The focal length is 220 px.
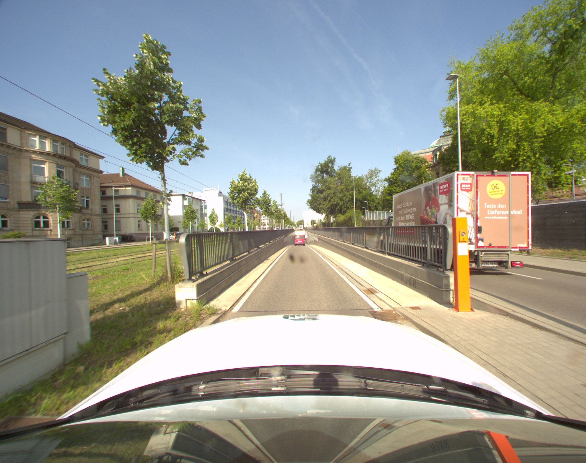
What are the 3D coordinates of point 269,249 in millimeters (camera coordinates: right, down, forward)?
(-1599, 1199, 15269)

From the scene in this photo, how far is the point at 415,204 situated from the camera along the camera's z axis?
8.22 metres

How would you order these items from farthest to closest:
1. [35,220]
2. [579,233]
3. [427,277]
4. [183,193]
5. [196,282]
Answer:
1. [183,193]
2. [35,220]
3. [579,233]
4. [427,277]
5. [196,282]

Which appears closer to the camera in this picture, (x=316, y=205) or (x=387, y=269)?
(x=387, y=269)

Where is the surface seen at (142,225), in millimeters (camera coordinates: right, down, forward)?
(-35193, -1315, 52636)

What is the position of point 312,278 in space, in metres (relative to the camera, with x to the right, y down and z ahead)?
(0.67, 1.55, 7.45)

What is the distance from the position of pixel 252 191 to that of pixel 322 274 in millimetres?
9775

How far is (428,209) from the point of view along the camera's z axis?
7439 mm

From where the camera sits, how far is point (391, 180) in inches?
1767

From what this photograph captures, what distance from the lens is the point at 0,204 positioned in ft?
92.9

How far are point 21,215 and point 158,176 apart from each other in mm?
40288

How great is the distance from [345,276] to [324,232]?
18264 mm

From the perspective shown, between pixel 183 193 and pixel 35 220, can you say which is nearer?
pixel 35 220

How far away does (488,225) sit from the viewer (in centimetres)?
583

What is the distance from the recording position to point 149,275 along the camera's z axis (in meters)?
7.50

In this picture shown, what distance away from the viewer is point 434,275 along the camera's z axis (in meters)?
4.57

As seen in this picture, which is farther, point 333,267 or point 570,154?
point 570,154

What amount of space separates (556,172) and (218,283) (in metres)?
30.3

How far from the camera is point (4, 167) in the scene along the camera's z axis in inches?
1139

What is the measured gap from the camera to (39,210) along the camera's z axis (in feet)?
102

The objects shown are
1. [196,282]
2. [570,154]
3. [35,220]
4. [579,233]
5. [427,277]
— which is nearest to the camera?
[196,282]

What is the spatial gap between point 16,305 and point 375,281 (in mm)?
6625

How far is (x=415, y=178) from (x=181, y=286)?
1836 inches
